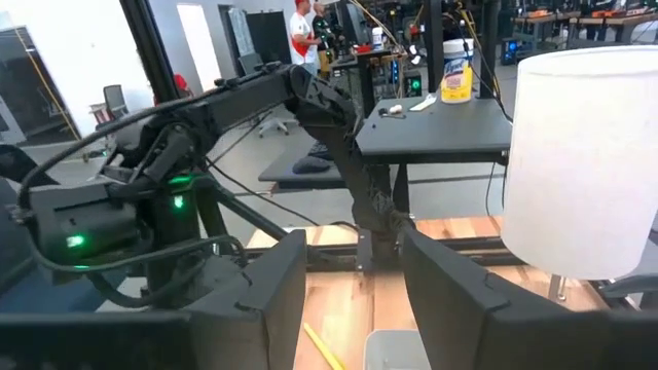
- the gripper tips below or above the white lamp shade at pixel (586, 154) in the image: Below.
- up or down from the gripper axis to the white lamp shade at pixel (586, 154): Down.
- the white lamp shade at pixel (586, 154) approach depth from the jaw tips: 9.1 in.
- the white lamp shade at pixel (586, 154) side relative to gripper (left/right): Right.
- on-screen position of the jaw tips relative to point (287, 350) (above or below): Above.
